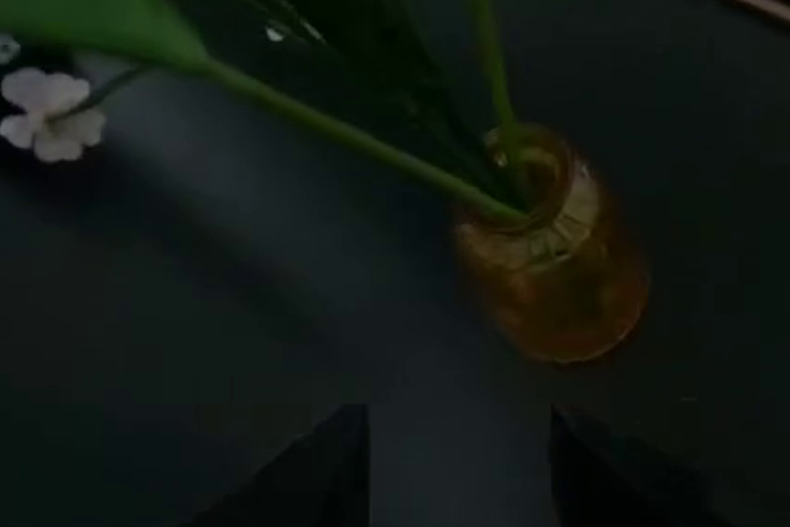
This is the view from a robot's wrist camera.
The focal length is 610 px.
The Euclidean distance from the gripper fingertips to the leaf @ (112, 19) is 3.7 inches.
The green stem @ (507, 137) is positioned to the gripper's right.
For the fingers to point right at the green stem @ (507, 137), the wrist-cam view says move up.
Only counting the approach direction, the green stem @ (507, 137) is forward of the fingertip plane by 3.7 inches.
